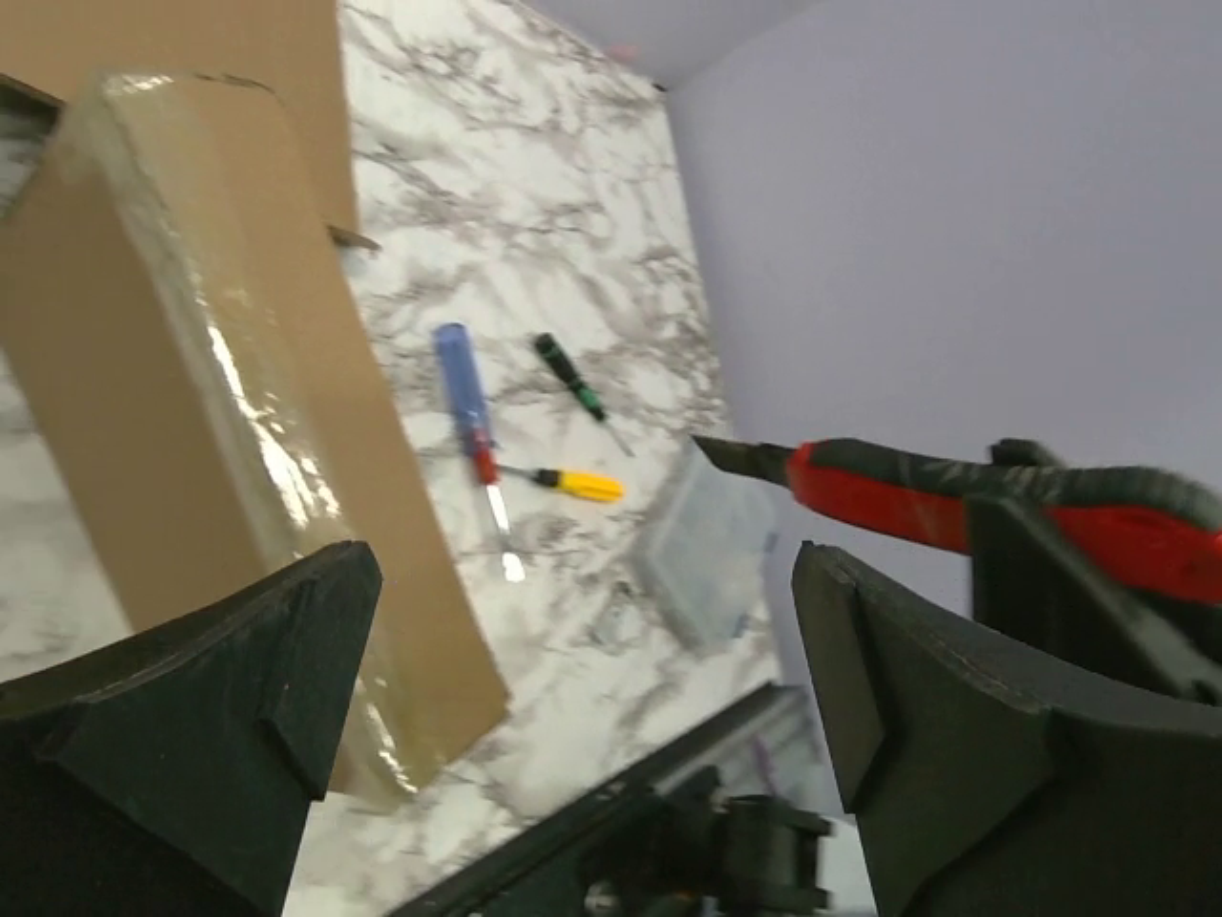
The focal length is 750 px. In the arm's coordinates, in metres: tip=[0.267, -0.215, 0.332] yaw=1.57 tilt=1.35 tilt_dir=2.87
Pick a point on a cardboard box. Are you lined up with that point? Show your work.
Cardboard box: pixel (184, 342)
Where the gripper would land if lowered vertically: (79, 665)
Gap right in the image ≈ -0.035 m (measured in the arm's xy plane; from this camera angle, the point appears right of the landing spot)
Gap up in the image ≈ 0.092 m
Image right, in the arm's axes = (cos(yaw), sin(yaw)) = (cos(1.57), sin(1.57)) = (0.001, 1.000)
Image up, in the arm's axes = (-sin(yaw), cos(yaw)) = (-1.000, 0.001)
Move = gap right × image right + gap up × image up = -0.035 × (0.001, 1.000) + 0.092 × (-1.000, 0.001) = (-0.092, -0.035) m
Target = tip + move = (0.267, -0.215) + (-0.092, -0.035) = (0.175, -0.250) m
Length of the move = √((-0.092)² + (-0.035)²) = 0.098 m
Lined up (within 0.02 m)? 0.098 ≥ 0.02, so no
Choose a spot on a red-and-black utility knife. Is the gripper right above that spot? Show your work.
Red-and-black utility knife: pixel (1148, 524)
Where the gripper would land if lowered vertically: (79, 665)
Gap right in the image ≈ 0.145 m
Gap up in the image ≈ 0.023 m
Image right, in the arm's axes = (cos(yaw), sin(yaw)) = (cos(1.57), sin(1.57)) = (0.001, 1.000)
Image up, in the arm's axes = (-sin(yaw), cos(yaw)) = (-1.000, 0.001)
Move = gap right × image right + gap up × image up = 0.145 × (0.001, 1.000) + 0.023 × (-1.000, 0.001) = (-0.023, 0.145) m
Target = tip + move = (0.267, -0.215) + (-0.023, 0.145) = (0.244, -0.070) m
Length of the move = √((-0.023)² + 0.145²) = 0.147 m
Lined up (within 0.02 m)? 0.147 ≥ 0.02, so no
